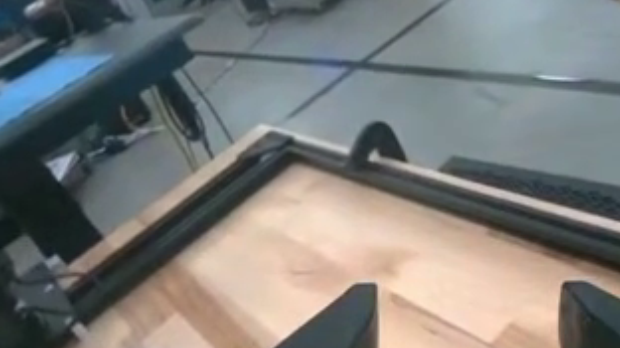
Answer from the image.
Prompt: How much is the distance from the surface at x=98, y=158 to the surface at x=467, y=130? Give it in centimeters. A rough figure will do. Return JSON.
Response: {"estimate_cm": 252}

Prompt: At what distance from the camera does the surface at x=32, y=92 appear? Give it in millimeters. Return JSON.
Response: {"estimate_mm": 1201}

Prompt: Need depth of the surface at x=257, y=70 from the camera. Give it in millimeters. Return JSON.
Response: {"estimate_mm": 4367}

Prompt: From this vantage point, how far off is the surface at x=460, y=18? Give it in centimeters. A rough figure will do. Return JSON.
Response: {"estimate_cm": 347}

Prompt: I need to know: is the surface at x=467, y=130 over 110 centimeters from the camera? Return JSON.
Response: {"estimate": true}

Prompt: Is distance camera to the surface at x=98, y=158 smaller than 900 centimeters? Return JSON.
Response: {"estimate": true}

